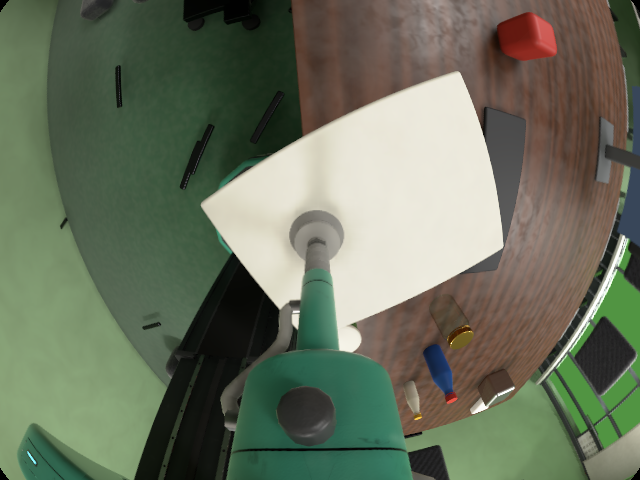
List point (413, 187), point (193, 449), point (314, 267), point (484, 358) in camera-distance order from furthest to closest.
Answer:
point (484, 358) → point (193, 449) → point (413, 187) → point (314, 267)

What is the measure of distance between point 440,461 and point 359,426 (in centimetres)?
228.4

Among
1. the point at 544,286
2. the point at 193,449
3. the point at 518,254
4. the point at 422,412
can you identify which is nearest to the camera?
the point at 193,449

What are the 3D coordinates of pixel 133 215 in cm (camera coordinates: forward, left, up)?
(121.5, 122.6, 16.1)

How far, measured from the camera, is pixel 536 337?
688 millimetres

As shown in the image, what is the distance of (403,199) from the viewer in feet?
0.582

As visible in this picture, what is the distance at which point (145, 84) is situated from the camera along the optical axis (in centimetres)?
87.2

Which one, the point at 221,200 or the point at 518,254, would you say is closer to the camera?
the point at 221,200

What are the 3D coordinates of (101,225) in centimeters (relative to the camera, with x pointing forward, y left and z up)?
(123.4, 163.2, 10.8)

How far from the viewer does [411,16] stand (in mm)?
266

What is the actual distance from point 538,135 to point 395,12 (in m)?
0.419

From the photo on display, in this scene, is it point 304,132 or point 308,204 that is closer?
point 308,204

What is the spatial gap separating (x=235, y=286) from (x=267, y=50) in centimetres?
107.1

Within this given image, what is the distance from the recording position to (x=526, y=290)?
548 mm

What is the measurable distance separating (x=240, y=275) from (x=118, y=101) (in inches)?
48.55

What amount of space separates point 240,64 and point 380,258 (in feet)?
3.932

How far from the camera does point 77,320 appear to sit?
1.187 m

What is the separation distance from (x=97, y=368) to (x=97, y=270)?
37.15 inches

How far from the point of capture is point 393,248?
0.644ft

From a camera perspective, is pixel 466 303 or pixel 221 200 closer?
pixel 221 200

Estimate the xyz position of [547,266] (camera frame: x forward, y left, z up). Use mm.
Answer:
(511, -736, -86)

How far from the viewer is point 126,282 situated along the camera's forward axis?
1.455 metres

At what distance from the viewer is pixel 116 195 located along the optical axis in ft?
3.765
